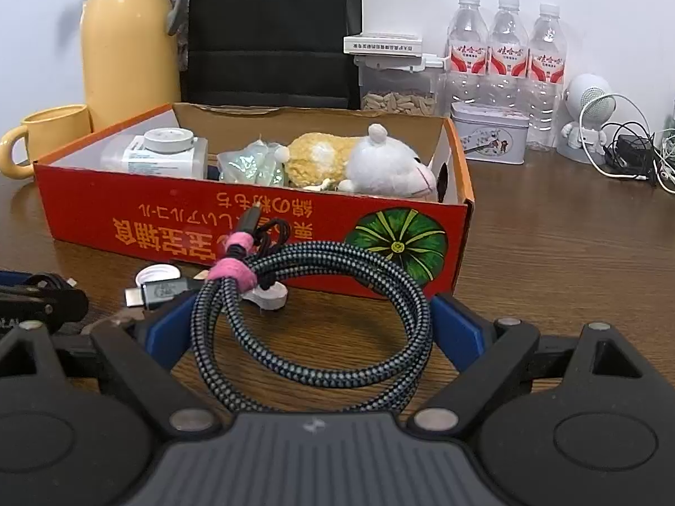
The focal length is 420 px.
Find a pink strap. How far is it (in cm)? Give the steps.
Location: (236, 269)
Edge pixels: (213, 266), (256, 283)
Size in pixels = √((256 - 213)² + (283 - 266)²) = 46 px
Real size ≈ 1.6 cm
Depth = focal length × real size / size in pixels = 420 × 1.6 / 46 = 14.6 cm
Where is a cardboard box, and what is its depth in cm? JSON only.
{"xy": [155, 219], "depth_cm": 26.7}
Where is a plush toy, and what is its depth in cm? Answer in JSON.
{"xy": [375, 163], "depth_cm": 27.4}
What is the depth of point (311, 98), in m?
0.567
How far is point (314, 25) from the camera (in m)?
0.529
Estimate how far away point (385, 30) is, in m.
0.615
